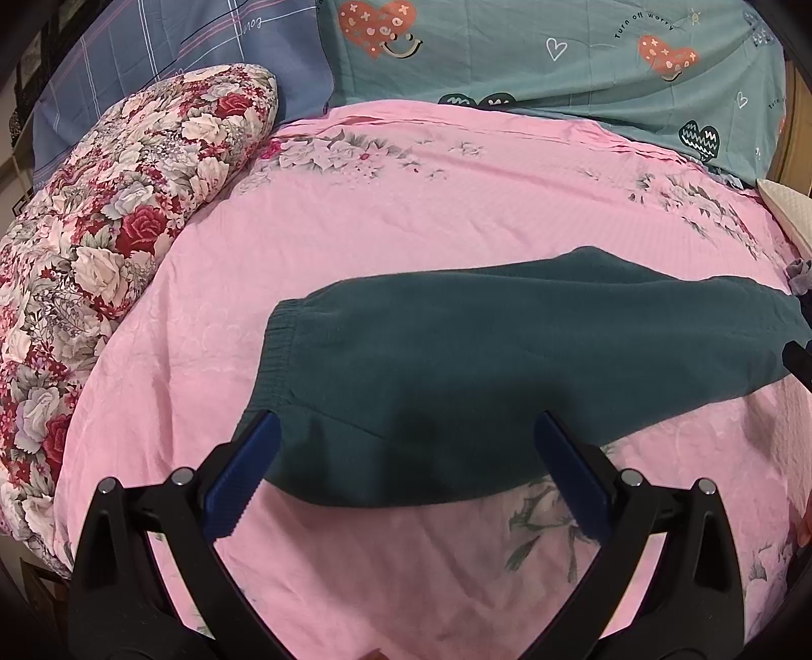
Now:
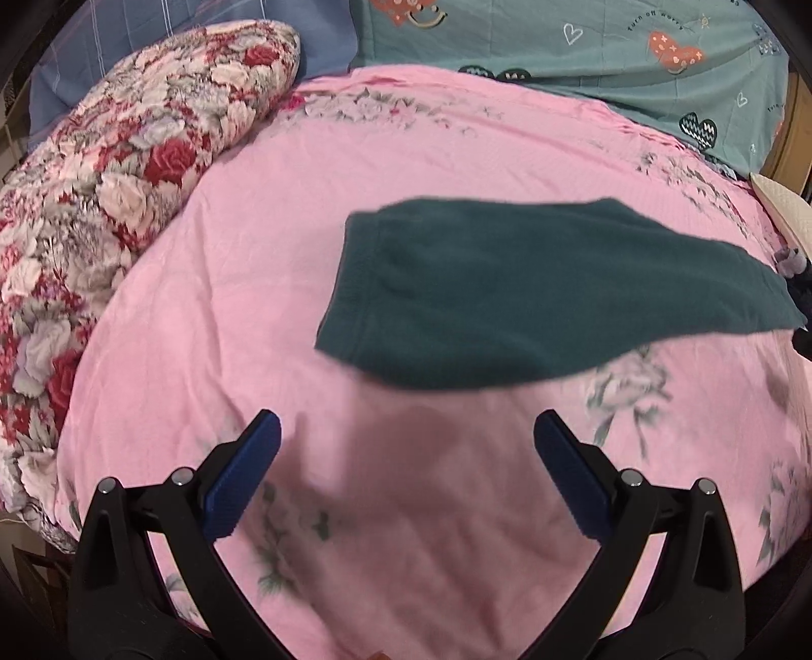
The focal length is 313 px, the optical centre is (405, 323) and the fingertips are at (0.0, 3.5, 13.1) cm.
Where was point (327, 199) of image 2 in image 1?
[277, 271]
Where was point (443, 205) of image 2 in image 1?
[375, 287]
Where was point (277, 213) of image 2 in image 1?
[231, 288]
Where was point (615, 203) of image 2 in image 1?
[595, 252]
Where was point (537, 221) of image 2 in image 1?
[485, 294]
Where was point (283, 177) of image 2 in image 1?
[244, 243]
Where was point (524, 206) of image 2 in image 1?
[475, 274]
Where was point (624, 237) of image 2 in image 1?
[599, 300]
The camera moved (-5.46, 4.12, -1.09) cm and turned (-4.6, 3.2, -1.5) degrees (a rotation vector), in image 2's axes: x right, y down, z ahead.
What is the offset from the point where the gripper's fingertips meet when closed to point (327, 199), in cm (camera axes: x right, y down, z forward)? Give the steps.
Match in image 1: (277, 271)
Lens distortion: small
Without the rotation = (277, 271) rotated by (4.6, -3.2, 1.5) degrees = (255, 239)
Shift in x = 255 - 327 = -72 px
Pixels from centre = 255 - 405 = -150 px
Depth = (focal length * move right - pixels from centre * move ahead) / shift = (313 * (-5.46) - (-150) * (-1.09)) / (-72) = (-1708.98 - 163.5) / (-72) = -1872.48 / (-72) = 26.0 cm
Right of the camera ≈ -7.1 cm
Down from the camera ≈ -11.2 cm
From the fingertips = (right, down, depth) - fingertips = (-7.1, -11.2, 26.0) - (0.0, 3.5, 13.1) = (-7.1, -14.7, 12.9) cm
Would the fingertips close on that exact spot? no
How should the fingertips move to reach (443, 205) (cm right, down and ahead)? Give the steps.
Match in image 1: (375, 287)
Lens distortion: small
Without the rotation = (375, 287) rotated by (4.6, -3.2, 1.5) degrees = (358, 260)
Shift in x = 358 - 443 = -85 px
Pixels from centre = 358 - 405 = -47 px
Depth = (focal length * move right - pixels from centre * move ahead) / shift = (313 * (-5.46) - (-47) * (-1.09)) / (-85) = (-1708.98 - 51.23) / (-85) = -1760.21 / (-85) = 20.7 cm
Right of the camera ≈ 2.7 cm
Down from the camera ≈ -8.2 cm
From the fingertips = (right, down, depth) - fingertips = (2.7, -8.2, 20.7) - (0.0, 3.5, 13.1) = (2.7, -11.7, 7.6) cm
Would the fingertips close on that exact spot? no
